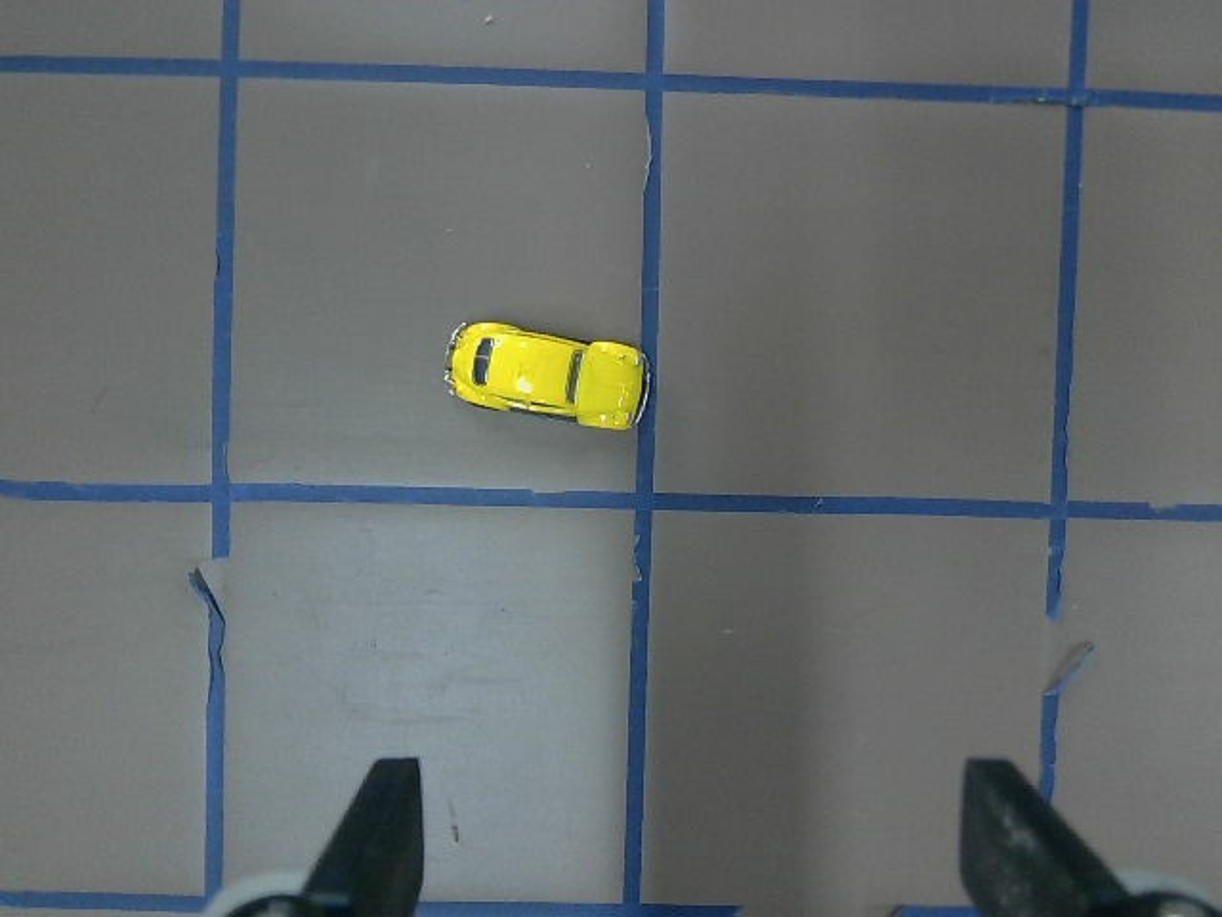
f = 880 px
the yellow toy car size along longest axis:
5 inches
